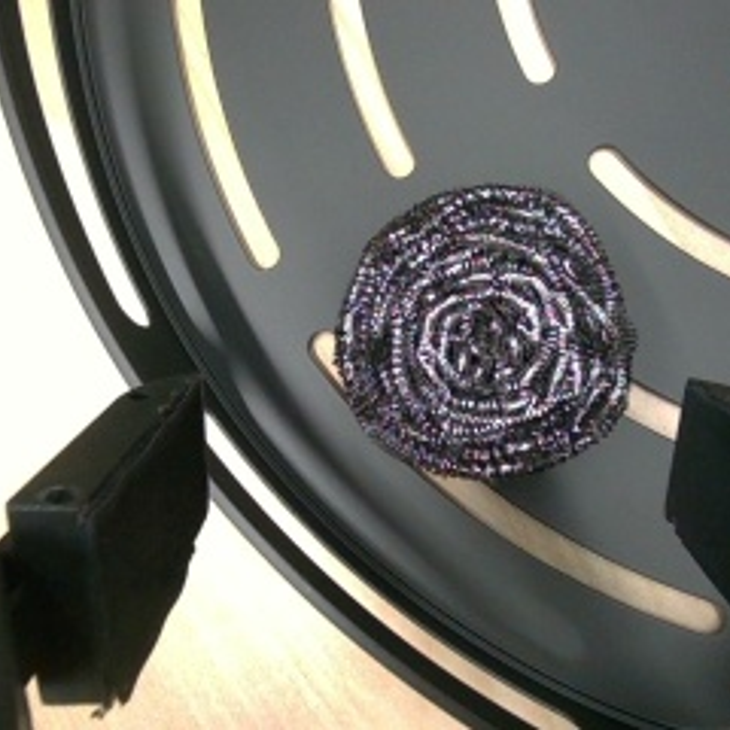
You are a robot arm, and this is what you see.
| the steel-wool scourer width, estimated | 5.5 cm |
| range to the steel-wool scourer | 12.2 cm |
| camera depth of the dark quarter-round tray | 15.4 cm |
